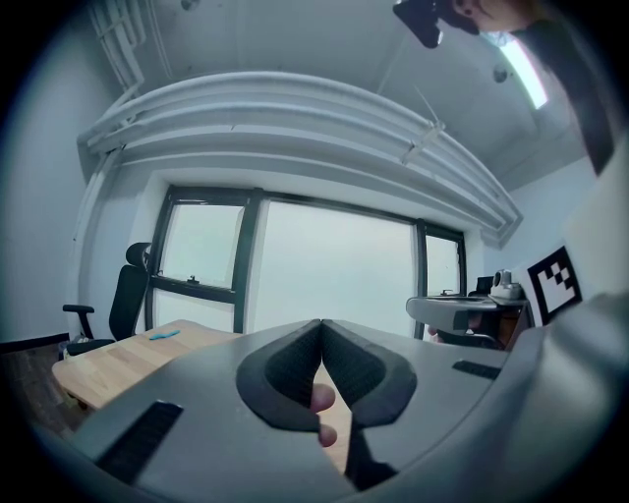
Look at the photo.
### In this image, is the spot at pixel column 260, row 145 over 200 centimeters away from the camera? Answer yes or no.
No

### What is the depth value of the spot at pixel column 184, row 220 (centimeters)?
The spot at pixel column 184, row 220 sits about 104.0 centimeters away.

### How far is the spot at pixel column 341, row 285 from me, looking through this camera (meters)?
That's 1.230 meters.

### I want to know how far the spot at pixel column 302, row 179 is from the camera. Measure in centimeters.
Approximately 99.7 centimeters.

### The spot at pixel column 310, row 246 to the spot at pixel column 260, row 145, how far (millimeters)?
approx 884 millimeters

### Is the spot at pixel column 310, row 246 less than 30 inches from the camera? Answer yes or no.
No

